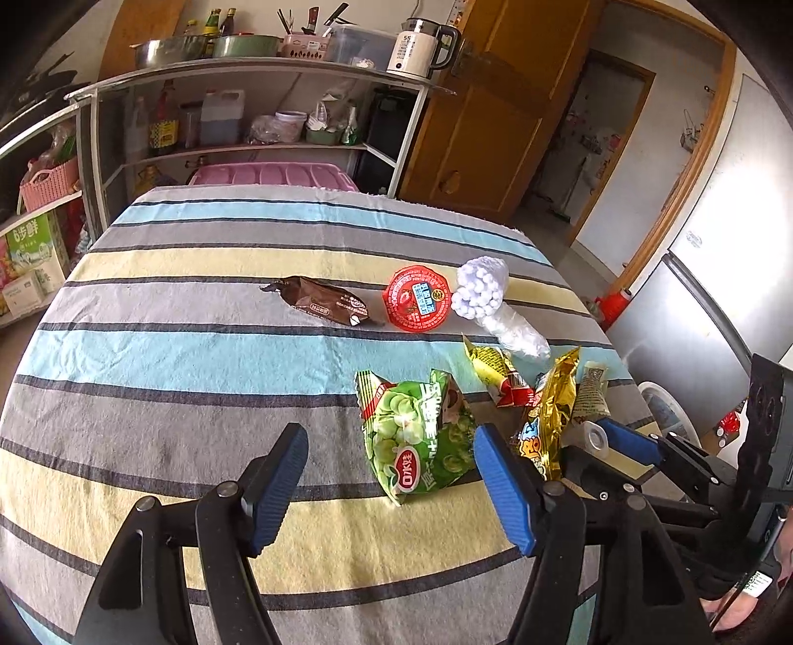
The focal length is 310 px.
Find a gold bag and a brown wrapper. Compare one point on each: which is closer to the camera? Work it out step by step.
Gold bag: at (550, 412), depth ≈ 14.7 cm
Brown wrapper: at (322, 303), depth ≈ 19.2 cm
Compare the depths: 14.7 < 19.2
Answer: gold bag
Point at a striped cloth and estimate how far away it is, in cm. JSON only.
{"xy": [174, 357], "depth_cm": 14.6}
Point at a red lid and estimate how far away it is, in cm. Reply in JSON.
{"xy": [418, 298], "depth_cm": 20.5}
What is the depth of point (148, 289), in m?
0.170
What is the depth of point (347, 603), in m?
0.095
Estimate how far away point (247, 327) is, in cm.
17.7
